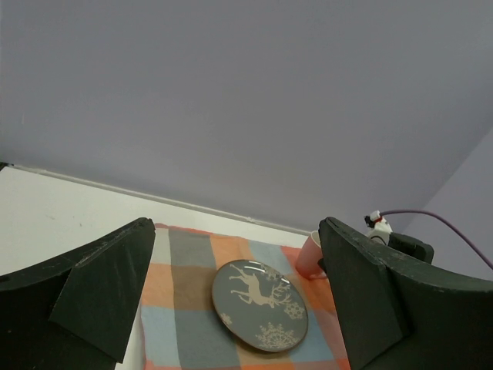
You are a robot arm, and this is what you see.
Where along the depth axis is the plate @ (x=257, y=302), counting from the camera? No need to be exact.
Approx. 61 cm

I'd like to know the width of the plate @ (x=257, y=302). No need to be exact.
Approx. 21 cm

